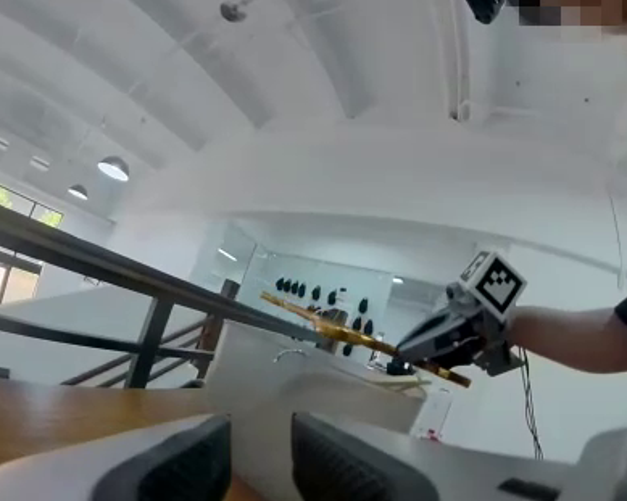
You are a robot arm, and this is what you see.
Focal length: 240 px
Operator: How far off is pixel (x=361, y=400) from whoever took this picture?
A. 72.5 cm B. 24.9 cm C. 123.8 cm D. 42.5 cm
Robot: B. 24.9 cm
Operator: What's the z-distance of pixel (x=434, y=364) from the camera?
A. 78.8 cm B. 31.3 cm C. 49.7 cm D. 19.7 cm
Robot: B. 31.3 cm
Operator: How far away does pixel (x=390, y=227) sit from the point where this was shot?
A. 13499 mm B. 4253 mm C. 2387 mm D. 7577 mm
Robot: C. 2387 mm
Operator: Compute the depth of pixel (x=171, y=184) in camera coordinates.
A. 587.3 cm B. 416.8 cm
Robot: B. 416.8 cm
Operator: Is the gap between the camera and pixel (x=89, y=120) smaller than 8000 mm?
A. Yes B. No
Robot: A. Yes
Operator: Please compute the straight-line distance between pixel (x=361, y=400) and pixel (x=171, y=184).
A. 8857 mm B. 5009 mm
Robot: B. 5009 mm
